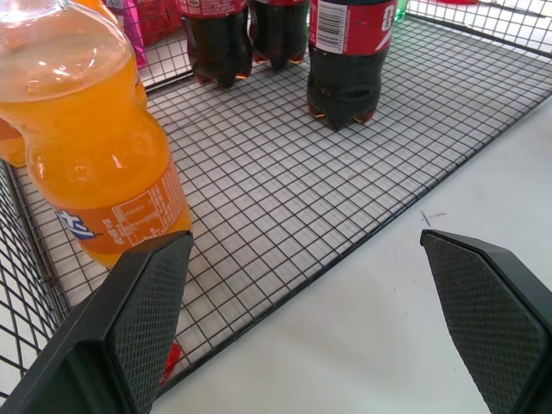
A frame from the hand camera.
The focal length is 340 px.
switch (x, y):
switch not found
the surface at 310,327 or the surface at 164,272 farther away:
surface at 310,327
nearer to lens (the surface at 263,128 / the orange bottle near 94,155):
orange bottle near 94,155
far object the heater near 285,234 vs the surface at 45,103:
no heater in view
